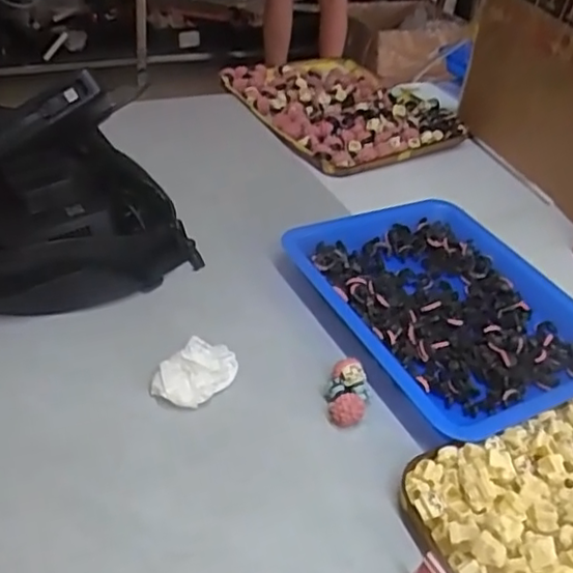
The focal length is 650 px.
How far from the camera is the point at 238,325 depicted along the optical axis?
1.476 feet

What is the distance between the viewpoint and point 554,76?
59.2cm

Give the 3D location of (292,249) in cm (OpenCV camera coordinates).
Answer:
(0.5, -2.8, 48.3)

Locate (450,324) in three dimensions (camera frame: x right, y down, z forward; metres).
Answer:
(0.114, 0.027, 0.455)

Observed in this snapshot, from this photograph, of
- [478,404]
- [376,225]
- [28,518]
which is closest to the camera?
[28,518]

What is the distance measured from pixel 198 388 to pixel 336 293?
0.407 feet

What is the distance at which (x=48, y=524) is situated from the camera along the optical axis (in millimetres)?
323

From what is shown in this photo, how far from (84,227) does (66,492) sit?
0.570ft

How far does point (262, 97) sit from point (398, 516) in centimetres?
50.6

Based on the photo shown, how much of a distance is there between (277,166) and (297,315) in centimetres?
20.4

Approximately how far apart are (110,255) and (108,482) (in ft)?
0.51

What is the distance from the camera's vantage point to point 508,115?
2.229 feet

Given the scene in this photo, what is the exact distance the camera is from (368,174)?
643mm

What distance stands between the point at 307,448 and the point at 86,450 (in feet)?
0.40

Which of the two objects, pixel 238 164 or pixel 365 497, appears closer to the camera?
pixel 365 497

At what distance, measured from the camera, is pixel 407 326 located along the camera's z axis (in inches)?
17.42

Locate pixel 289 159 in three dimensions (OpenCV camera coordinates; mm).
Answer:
(3, -123, 629)

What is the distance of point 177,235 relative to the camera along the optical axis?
494mm

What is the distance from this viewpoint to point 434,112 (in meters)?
0.72

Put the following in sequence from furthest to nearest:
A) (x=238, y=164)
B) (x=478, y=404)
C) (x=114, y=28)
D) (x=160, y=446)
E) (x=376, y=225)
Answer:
(x=114, y=28), (x=238, y=164), (x=376, y=225), (x=478, y=404), (x=160, y=446)

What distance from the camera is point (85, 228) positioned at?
43.3 centimetres

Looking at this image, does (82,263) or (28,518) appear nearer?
(28,518)

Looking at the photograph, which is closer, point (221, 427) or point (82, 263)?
point (221, 427)
